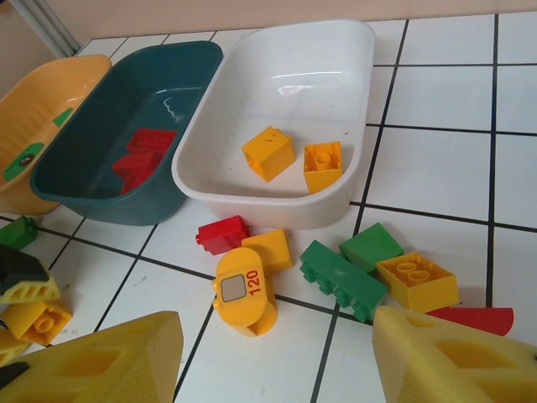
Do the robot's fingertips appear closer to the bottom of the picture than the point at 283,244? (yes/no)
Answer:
Yes.
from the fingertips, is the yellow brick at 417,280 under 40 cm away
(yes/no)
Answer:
yes
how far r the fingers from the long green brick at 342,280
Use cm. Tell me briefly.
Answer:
Around 14.9 cm, I'd say.
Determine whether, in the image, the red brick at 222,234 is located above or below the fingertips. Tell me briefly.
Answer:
In the image, the red brick at 222,234 is above the fingertips.
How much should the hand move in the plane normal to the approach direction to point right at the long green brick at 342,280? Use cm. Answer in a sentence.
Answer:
It's 5.0 cm right and 7.8 cm down in the gripper's frame.
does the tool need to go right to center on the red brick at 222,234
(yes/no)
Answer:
no
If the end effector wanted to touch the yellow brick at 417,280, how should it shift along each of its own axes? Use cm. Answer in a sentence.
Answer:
It's 9.3 cm right, 6.5 cm down and 9.9 cm forward in the gripper's frame.
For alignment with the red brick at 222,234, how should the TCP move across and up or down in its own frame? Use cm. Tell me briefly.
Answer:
It's 4.1 cm left and 7.5 cm down.
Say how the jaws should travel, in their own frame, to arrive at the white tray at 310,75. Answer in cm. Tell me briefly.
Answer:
Move 4.9 cm right, 3.3 cm up and 36.6 cm forward.
